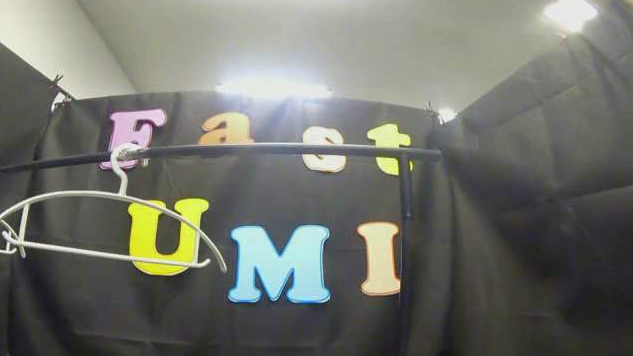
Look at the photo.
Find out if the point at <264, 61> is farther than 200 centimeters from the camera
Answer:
yep
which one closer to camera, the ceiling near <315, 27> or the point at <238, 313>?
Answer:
Should be the point at <238, 313>.
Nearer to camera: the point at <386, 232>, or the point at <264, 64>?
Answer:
The point at <386, 232>, by the look of it.
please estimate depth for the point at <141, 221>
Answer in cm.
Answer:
Its depth is about 99.5 centimeters.
